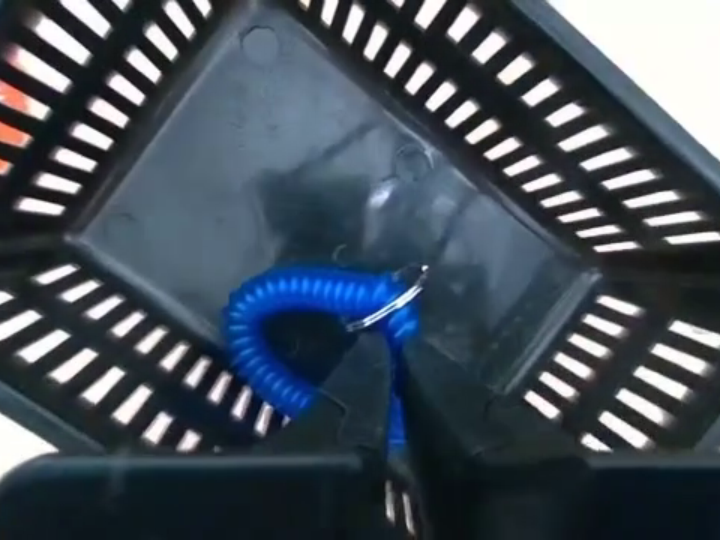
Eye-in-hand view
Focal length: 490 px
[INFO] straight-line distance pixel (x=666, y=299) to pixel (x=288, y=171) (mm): 101
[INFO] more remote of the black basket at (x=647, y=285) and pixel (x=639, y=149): black basket at (x=647, y=285)
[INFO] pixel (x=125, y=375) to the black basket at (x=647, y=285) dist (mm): 130
